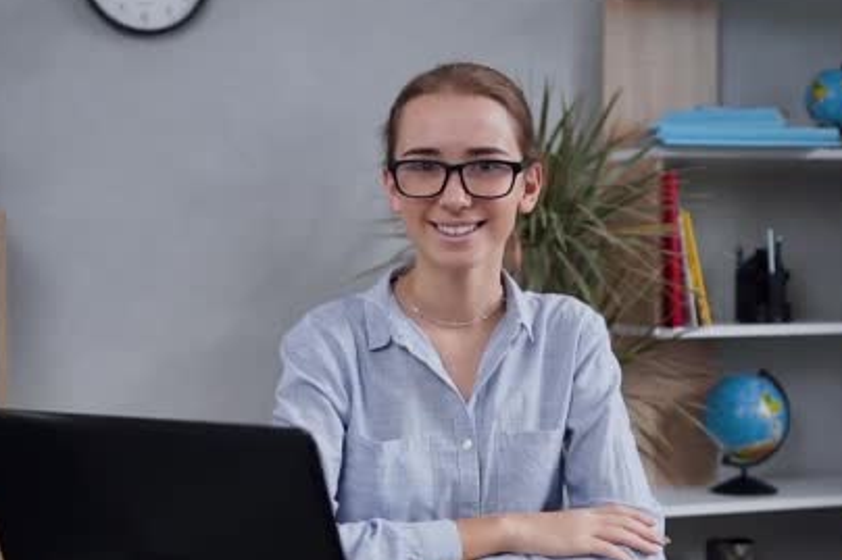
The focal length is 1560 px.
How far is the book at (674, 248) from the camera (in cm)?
339.3
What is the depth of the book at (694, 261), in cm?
343.1
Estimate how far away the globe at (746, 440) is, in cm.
351.8
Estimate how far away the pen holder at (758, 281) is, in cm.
363.1
